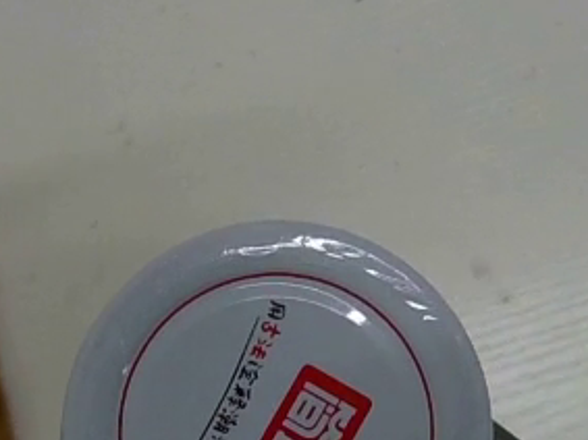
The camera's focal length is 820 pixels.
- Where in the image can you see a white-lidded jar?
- <273, 422>
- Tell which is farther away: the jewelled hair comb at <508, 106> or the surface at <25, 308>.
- The camera can't see the jewelled hair comb from here.
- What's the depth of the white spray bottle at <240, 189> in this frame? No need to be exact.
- I can't spot any white spray bottle.
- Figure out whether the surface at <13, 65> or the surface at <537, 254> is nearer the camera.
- The surface at <537, 254>
